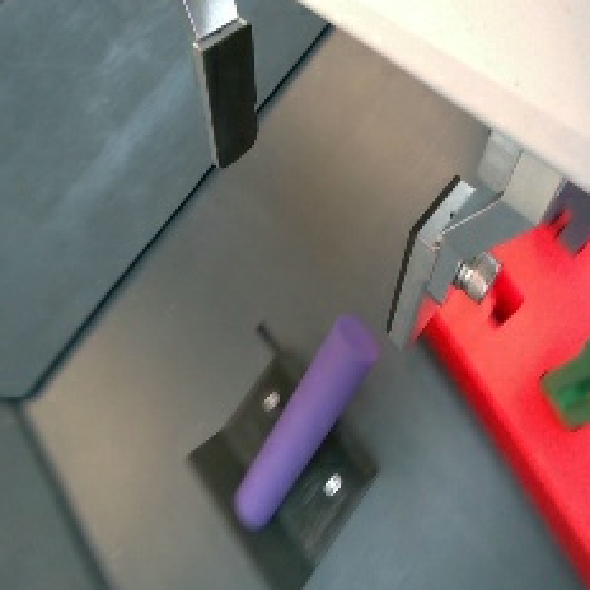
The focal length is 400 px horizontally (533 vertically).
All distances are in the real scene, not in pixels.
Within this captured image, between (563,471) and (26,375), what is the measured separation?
47.9 centimetres

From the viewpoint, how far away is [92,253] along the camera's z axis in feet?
1.33

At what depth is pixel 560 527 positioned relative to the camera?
0.28 meters

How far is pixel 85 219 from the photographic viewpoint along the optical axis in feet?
1.31

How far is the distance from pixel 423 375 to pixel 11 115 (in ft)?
1.37

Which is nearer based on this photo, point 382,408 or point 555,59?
point 555,59

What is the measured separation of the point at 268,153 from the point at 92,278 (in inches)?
8.23

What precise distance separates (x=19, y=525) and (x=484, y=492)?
1.321 ft

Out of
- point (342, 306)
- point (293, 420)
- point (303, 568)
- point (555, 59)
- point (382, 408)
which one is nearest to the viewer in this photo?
point (555, 59)

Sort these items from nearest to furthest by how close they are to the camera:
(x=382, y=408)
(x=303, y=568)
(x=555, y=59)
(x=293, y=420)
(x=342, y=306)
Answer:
(x=555, y=59), (x=293, y=420), (x=303, y=568), (x=382, y=408), (x=342, y=306)

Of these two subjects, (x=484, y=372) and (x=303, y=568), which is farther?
(x=303, y=568)

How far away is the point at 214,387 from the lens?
0.38 metres

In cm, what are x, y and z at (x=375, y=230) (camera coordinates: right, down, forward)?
(7.8, -4.8, 38.9)

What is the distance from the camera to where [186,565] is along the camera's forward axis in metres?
0.34

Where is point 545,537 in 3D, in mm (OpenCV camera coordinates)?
(193, 141, 303)

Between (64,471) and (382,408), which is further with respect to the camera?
(64,471)

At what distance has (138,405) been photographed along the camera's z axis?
1.274 feet

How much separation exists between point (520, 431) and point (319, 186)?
0.804 ft

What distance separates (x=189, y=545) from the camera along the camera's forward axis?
34.7cm

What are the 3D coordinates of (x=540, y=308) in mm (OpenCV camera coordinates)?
(185, 8, 297)

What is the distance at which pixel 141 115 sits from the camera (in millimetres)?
402

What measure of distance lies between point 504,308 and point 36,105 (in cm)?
44.2

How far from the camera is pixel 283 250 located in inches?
15.81
